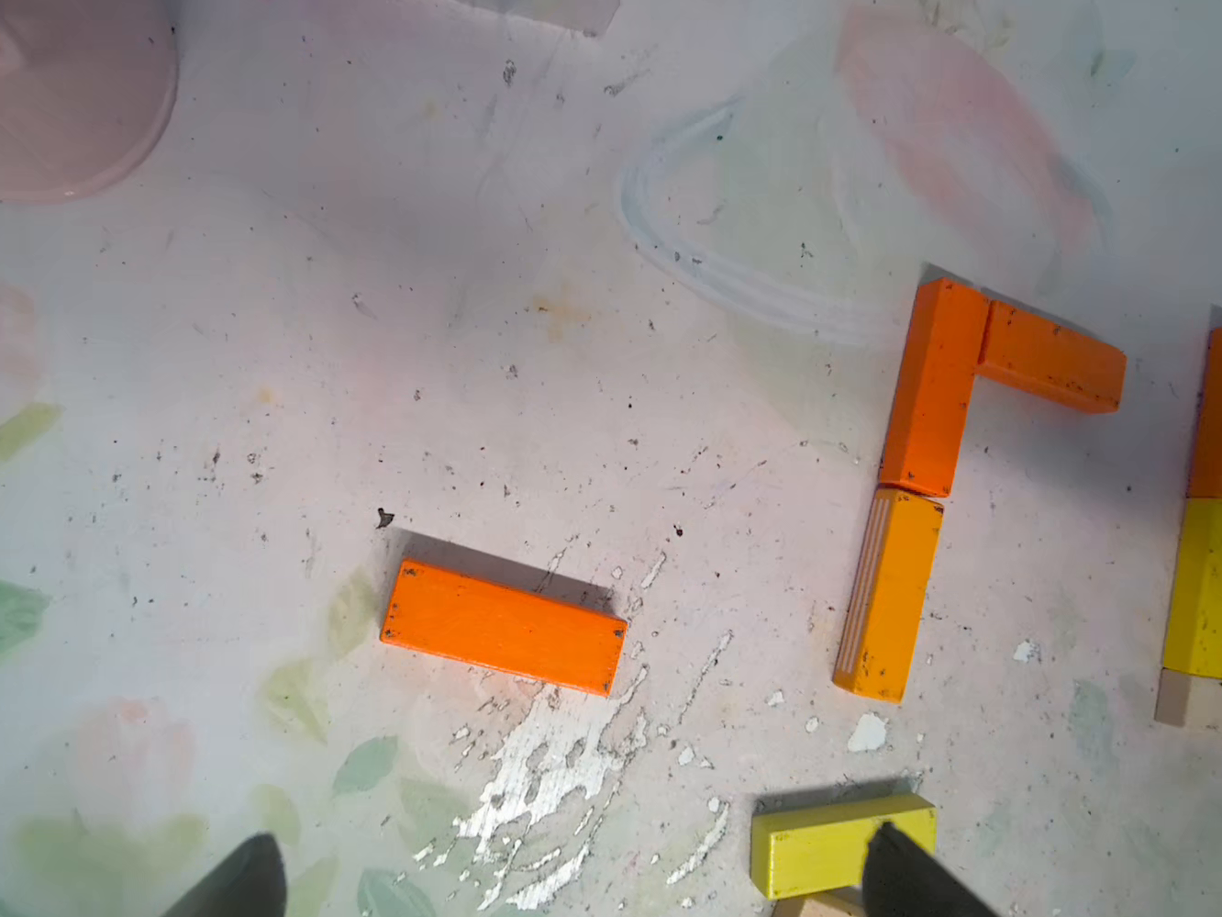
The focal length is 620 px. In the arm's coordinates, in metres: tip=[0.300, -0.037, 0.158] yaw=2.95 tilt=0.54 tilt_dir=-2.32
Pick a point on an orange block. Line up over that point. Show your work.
Orange block: at (454, 616)
Spot straight below the gripper: (460, 635)
Offset right in the picture ≈ -0.002 m
Offset up in the picture ≈ 0.007 m
Picture right, in the arm's axes = (cos(yaw), sin(yaw)) = (cos(2.95), sin(2.95)) = (-0.982, 0.190)
Picture up, in the arm's axes = (-sin(yaw), cos(yaw)) = (-0.190, -0.982)
Move = offset right × picture right + offset up × picture up = -0.002 × (-0.982, 0.190) + 0.007 × (-0.190, -0.982) = (0.001, -0.007) m
New position = tip + move = (0.300, -0.037) + (0.001, -0.007) = (0.301, -0.044) m
Distance to move = √(0.001² + (-0.007)²) = 0.007 m
Already lined up (within 0.02 m)? 0.007 < 0.02, so yes
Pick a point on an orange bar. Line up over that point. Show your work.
Orange bar: at (1041, 359)
Spot straight below the gripper: (460, 635)
Offset right in the picture ≈ 0.272 m
Offset up in the picture ≈ 0.107 m
Picture right, in the arm's axes = (cos(yaw), sin(yaw)) = (cos(2.95), sin(2.95)) = (-0.982, 0.190)
Picture up, in the arm's axes = (-sin(yaw), cos(yaw)) = (-0.190, -0.982)
Move = offset right × picture right + offset up × picture up = 0.272 × (-0.982, 0.190) + 0.107 × (-0.190, -0.982) = (-0.287, -0.053) m
New position = tip + move = (0.300, -0.037) + (-0.287, -0.053) = (0.013, -0.090) m
Distance to move = √((-0.287)² + (-0.053)²) = 0.292 m
Already lined up (within 0.02 m)? 0.292 ≥ 0.02, so no
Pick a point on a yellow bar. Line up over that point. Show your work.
Yellow bar: at (808, 845)
Spot straight below the gripper: (460, 635)
Offset right in the picture ≈ 0.149 m
Offset up in the picture ≈ -0.095 m
Picture right, in the arm's axes = (cos(yaw), sin(yaw)) = (cos(2.95), sin(2.95)) = (-0.982, 0.190)
Picture up, in the arm's axes = (-sin(yaw), cos(yaw)) = (-0.190, -0.982)
Move = offset right × picture right + offset up × picture up = 0.149 × (-0.982, 0.190) + (-0.095) × (-0.190, -0.982) = (-0.128, 0.122) m
New position = tip + move = (0.300, -0.037) + (-0.128, 0.122) = (0.172, 0.085) m
Distance to move = √((-0.128)² + 0.122²) = 0.177 m
Already lined up (within 0.02 m)? 0.177 ≥ 0.02, so no
